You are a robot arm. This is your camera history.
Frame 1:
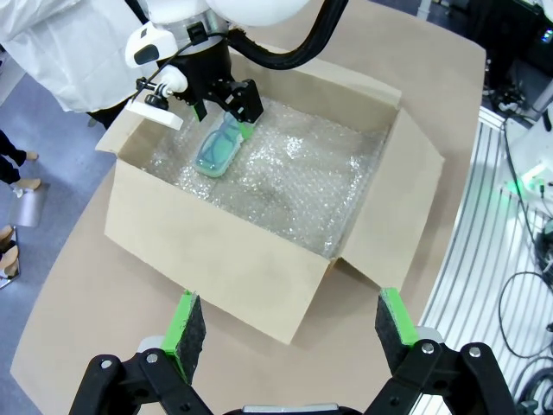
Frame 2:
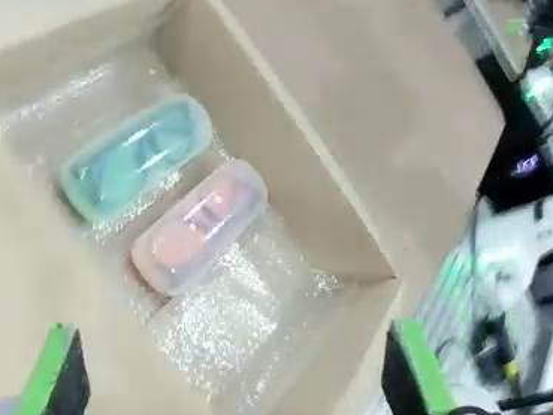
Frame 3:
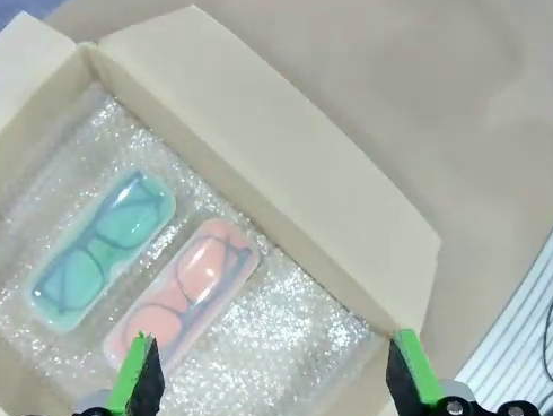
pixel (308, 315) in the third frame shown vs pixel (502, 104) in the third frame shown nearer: pixel (308, 315) in the third frame shown
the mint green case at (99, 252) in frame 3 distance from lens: 318 mm
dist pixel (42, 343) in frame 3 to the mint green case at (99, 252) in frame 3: 113 mm
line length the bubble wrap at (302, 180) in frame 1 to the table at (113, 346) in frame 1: 407 mm
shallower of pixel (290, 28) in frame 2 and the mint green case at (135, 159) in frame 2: the mint green case at (135, 159) in frame 2
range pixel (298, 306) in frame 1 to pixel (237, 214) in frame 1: 178 mm
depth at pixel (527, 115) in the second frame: 2181 mm
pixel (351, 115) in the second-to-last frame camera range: 739 mm
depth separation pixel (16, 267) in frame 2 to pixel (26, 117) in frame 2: 129 mm
